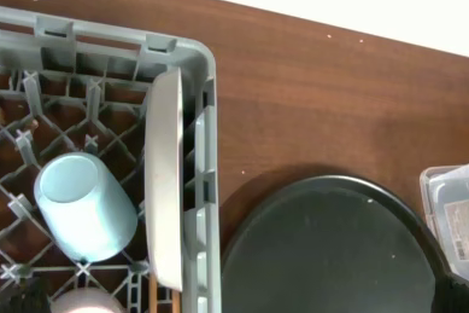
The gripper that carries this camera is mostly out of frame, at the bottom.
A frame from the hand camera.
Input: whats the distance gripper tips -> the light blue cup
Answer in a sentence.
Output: The fingertips are 240 millimetres from the light blue cup.
